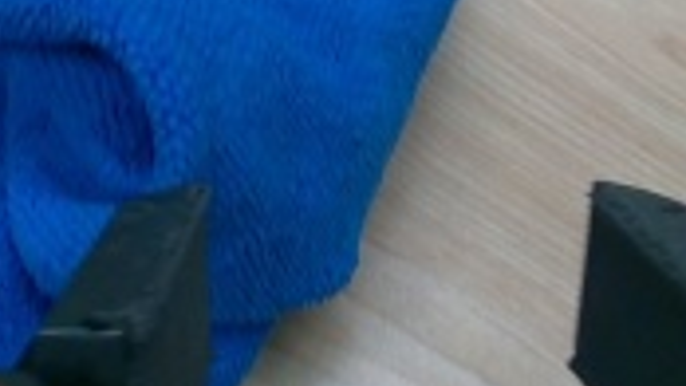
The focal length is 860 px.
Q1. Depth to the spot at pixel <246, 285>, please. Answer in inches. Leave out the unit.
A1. 5.9

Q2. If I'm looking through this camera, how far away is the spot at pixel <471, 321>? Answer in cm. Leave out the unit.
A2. 17.4

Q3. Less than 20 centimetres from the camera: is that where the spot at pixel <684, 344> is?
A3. Yes.

